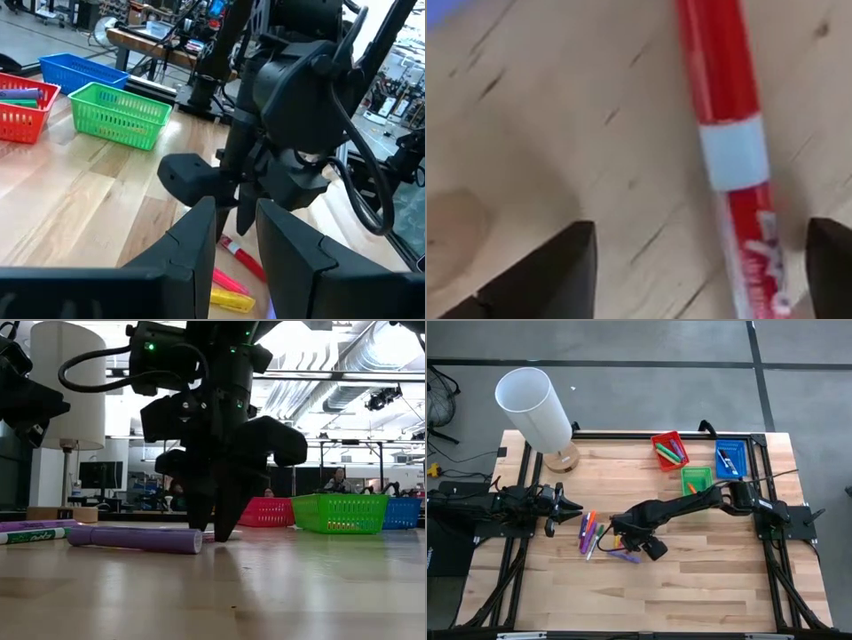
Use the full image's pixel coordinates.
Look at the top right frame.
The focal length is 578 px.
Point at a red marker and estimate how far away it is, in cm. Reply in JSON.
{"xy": [723, 128], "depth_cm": 9.3}
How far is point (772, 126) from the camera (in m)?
0.100
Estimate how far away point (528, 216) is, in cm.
10.4
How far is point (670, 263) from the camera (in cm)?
10.5
